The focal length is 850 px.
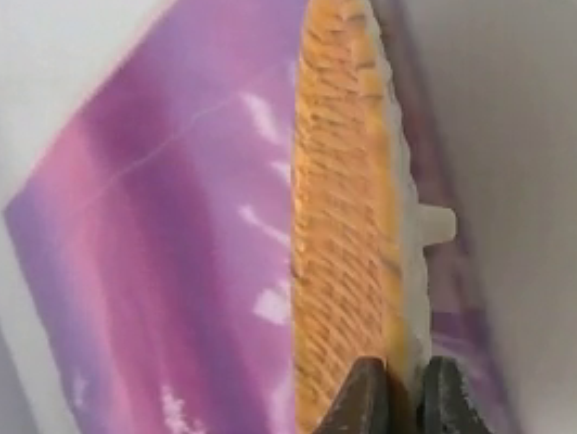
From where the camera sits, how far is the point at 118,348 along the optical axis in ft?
2.047

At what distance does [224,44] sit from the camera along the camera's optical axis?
363mm

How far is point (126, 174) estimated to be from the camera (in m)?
0.507

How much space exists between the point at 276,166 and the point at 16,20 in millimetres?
337

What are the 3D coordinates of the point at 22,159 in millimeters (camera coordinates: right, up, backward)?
(-203, 44, -707)

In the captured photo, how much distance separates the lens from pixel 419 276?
0.462ft

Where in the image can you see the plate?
(341, 198)

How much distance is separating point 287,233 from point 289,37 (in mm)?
81

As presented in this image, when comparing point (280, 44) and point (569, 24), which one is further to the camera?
point (280, 44)

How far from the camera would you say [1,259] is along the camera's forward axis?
0.907 metres

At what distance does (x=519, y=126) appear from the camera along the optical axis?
0.743 feet

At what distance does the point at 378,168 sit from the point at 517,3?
0.096 meters

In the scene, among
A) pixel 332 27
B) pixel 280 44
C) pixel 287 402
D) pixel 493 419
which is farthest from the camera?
pixel 287 402

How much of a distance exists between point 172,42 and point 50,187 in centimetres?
28.5

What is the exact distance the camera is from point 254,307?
40.3 cm

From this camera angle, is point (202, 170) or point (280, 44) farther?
point (202, 170)

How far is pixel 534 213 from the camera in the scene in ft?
0.751

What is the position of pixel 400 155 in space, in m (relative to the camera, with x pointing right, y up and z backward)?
(0.020, 0.011, -0.149)
